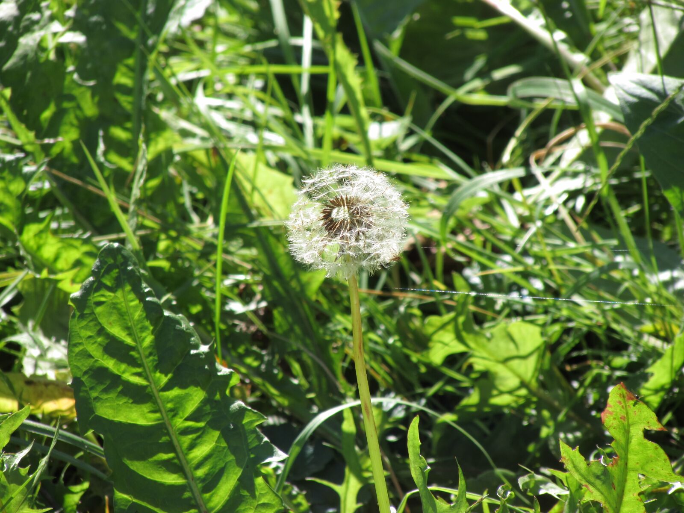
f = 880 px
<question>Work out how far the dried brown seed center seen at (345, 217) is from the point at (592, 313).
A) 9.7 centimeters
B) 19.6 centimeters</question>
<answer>B</answer>
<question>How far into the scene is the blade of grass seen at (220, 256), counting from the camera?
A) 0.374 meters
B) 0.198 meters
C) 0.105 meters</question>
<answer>A</answer>
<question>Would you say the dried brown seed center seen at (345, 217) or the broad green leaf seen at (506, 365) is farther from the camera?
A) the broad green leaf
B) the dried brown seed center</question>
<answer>A</answer>
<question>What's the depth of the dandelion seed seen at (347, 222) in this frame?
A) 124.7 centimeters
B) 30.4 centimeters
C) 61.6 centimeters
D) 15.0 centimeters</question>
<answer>B</answer>
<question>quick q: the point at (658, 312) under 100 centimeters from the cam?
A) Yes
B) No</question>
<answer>A</answer>
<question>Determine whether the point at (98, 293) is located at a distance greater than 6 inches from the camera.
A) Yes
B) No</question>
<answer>A</answer>
